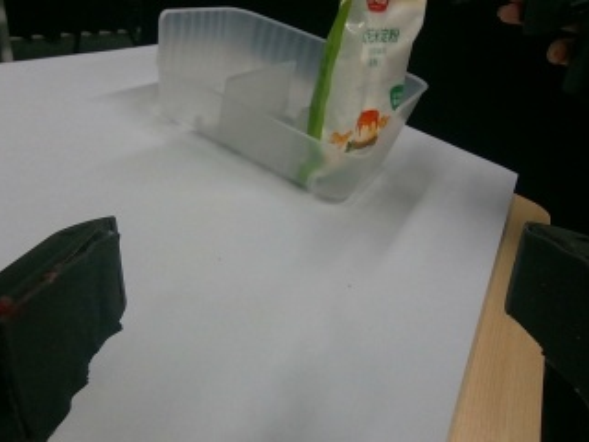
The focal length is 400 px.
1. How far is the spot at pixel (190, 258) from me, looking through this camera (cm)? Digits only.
25.4
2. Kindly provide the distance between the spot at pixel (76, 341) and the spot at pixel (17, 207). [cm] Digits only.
23.1
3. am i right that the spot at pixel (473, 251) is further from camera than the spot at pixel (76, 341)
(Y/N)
Y
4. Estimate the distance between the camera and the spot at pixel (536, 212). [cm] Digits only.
48.0
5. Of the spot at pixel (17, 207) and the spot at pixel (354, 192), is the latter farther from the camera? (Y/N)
Y
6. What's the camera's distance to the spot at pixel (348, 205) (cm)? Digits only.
35.3
